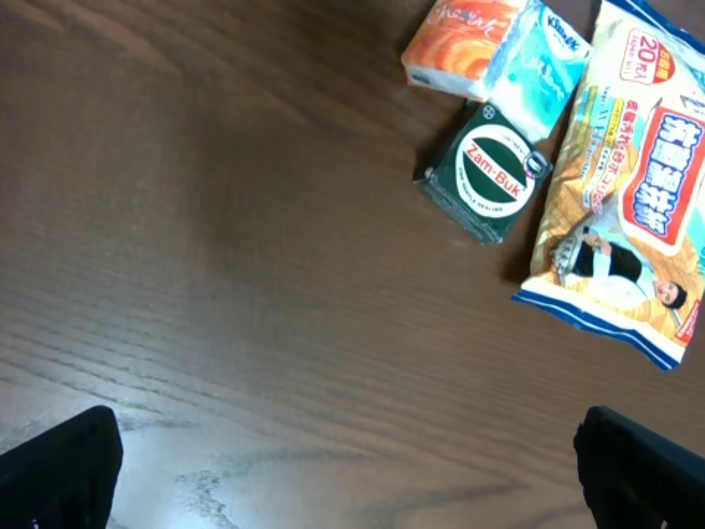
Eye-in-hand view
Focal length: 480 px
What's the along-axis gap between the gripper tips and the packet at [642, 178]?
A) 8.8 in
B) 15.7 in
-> A) 8.8 in
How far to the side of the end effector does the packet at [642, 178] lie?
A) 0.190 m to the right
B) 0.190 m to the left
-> A) 0.190 m to the right
